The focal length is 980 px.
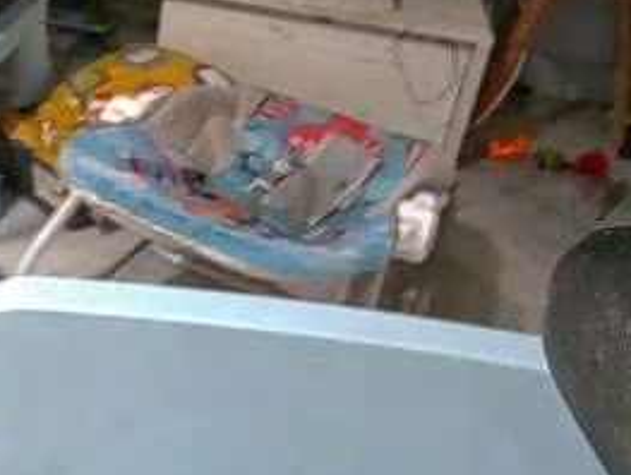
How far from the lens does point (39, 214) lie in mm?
1496

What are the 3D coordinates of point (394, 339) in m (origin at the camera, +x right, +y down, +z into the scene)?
(0.034, 0.046, 0.450)

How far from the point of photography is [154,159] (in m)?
1.183

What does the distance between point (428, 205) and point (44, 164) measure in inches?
24.02

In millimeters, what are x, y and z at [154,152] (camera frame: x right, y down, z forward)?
(-201, -105, 1193)

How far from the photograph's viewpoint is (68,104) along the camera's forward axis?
4.925 feet

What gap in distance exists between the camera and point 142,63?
1601mm

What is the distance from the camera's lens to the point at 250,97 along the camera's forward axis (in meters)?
1.508

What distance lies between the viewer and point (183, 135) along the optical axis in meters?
1.307

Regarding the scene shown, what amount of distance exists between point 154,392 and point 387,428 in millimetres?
108

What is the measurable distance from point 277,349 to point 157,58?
4.102 ft

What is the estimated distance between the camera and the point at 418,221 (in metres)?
1.129

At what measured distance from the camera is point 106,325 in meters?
0.429

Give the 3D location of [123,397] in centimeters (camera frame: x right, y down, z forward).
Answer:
(-8.9, 7.4, 44.4)

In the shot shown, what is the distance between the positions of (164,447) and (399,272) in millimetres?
1093

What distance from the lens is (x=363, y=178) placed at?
1.399 metres
